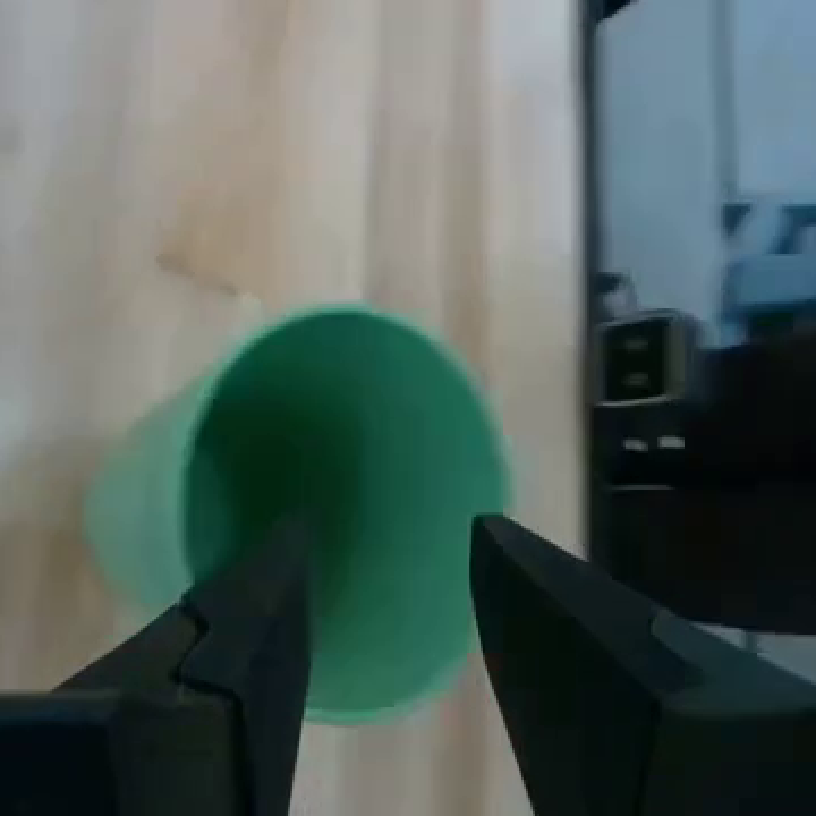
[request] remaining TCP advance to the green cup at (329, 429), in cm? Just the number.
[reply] 12.1
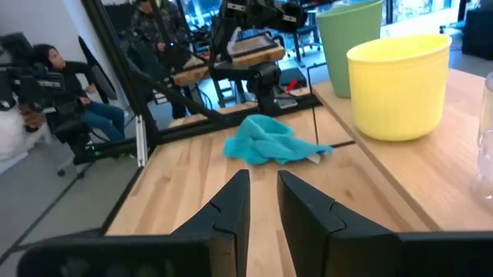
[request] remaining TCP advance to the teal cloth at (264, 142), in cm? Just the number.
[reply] 40.9
